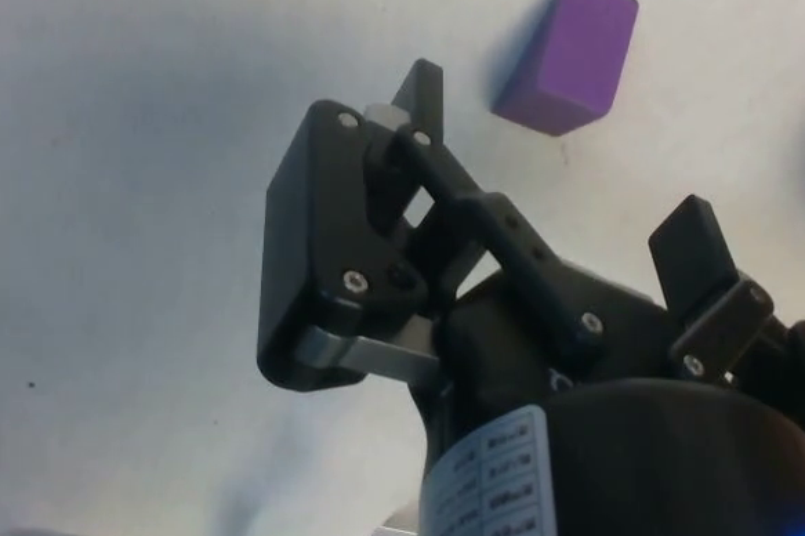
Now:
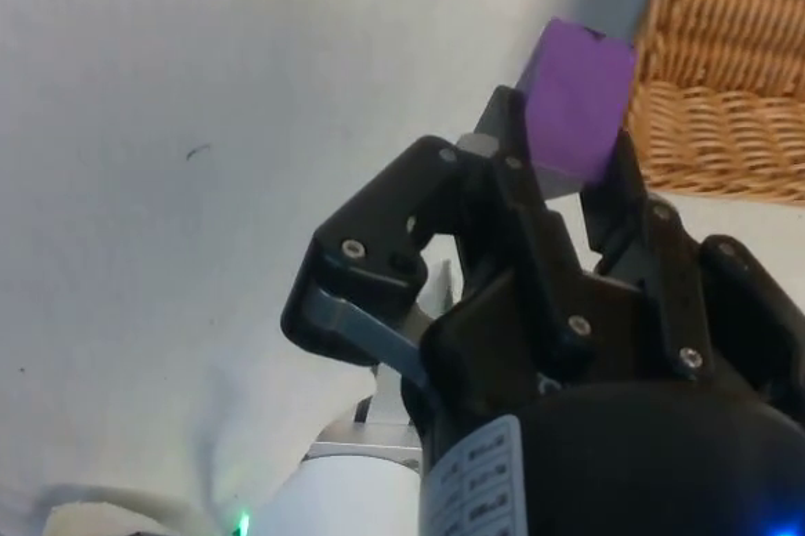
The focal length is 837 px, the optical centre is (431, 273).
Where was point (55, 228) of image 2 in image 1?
[145, 215]
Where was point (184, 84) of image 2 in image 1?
[387, 60]
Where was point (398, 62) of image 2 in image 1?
[670, 84]
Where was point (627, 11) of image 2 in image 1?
out of view
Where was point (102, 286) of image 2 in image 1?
[180, 299]
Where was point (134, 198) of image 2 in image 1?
[264, 195]
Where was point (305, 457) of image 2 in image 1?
out of view
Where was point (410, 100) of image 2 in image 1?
[664, 134]
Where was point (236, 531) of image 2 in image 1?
out of view
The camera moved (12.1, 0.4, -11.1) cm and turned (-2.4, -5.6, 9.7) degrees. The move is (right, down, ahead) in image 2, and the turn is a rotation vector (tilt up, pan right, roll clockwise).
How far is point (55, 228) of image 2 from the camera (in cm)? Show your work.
Same point in image 1: (145, 215)
Lens distortion: small
With the camera's turn undone = (145, 215) rotated by (2.4, 5.6, -9.7) degrees = (224, 223)
Disparity in x = 224 − 55 = 169 px
Pixels from centre = 224 − 431 = -207 px
Depth = (focal length × move right − pixels from centre × move ahead) ÷ disparity = (837 × 12.1 − (-207) × (-11.1)) ÷ 169 = (10127.7 − 2297.7) ÷ 169 = 7830 ÷ 169 = 46.3 cm
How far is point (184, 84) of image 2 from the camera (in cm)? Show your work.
Same point in image 1: (387, 60)
Lens distortion: small
With the camera's turn undone = (387, 60) rotated by (2.4, 5.6, -9.7) degrees = (430, 27)
Disparity in x = 430 − 184 = 246 px
Pixels from centre = 430 − 431 = -1 px
Depth = (focal length × move right − pixels from centre × move ahead) ÷ disparity = (837 × 12.1 − (-1) × (-11.1)) ÷ 246 = (10127.7 − 11.1) ÷ 246 = 10116.6 ÷ 246 = 41.1 cm
